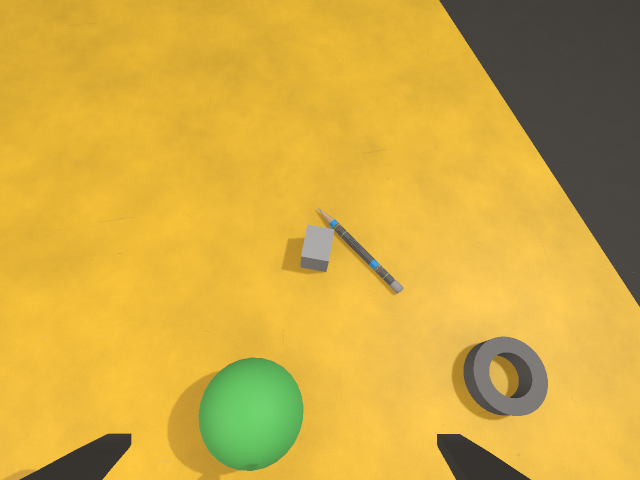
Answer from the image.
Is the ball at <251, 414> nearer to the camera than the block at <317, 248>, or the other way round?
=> ball
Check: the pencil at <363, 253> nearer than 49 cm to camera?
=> yes
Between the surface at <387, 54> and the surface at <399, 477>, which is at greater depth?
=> surface at <387, 54>
